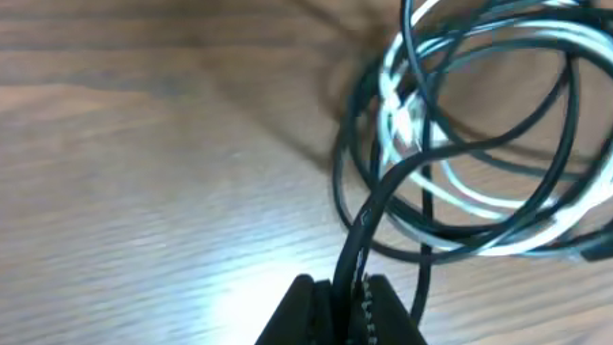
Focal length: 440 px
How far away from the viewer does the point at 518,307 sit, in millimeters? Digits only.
243
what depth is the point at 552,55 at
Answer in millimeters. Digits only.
237
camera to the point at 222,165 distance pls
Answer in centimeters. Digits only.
21.3
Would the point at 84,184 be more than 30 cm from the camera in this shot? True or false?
False
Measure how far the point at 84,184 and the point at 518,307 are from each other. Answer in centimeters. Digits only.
23.2
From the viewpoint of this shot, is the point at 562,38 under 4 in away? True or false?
False
